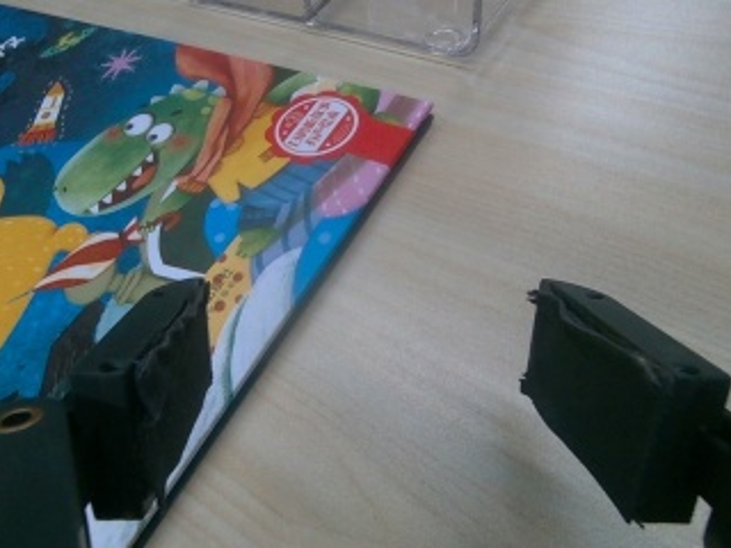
Question: So how far away from us is pixel (124, 501) in this picture?
Answer: It's about 6.7 centimeters away.

Question: Is the camera closer to pixel (691, 218) than to pixel (362, 85)?
Answer: Yes.

Question: For pixel (35, 275) and pixel (503, 94), which is farther from the camera?
Answer: Pixel (503, 94) sits farther back.

Question: How far does the camera sit from pixel (485, 313)?
Answer: It's roughly 14.3 centimeters from the lens.

